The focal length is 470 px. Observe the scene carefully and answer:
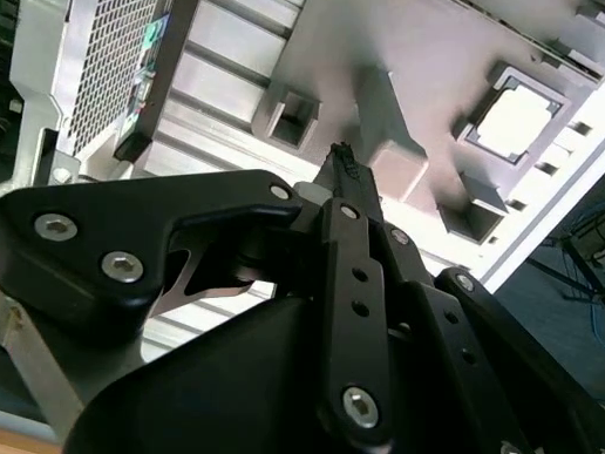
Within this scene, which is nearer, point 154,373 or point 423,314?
point 154,373

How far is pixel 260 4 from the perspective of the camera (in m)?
0.318

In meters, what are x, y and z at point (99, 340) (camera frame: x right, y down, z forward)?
(-0.032, 0.018, 0.074)

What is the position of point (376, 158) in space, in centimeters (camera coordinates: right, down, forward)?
(3.6, -3.3, 22.1)

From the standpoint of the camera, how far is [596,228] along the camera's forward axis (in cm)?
127.6

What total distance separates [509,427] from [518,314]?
1.676 metres

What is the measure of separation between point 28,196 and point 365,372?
0.064 m

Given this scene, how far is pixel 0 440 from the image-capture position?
0.855m

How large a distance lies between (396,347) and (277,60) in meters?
0.289

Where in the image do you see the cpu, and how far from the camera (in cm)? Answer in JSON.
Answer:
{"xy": [515, 121], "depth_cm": 33.3}

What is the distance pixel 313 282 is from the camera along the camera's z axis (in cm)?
10.2

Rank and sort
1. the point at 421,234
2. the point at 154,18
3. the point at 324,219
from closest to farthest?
the point at 324,219 → the point at 154,18 → the point at 421,234

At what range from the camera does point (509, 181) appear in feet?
1.243

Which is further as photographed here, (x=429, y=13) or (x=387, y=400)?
(x=429, y=13)

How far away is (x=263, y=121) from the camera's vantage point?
36.1 centimetres

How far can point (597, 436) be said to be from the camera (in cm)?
8.5

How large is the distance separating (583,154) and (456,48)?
14.5 centimetres

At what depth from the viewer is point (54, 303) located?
0.073 meters
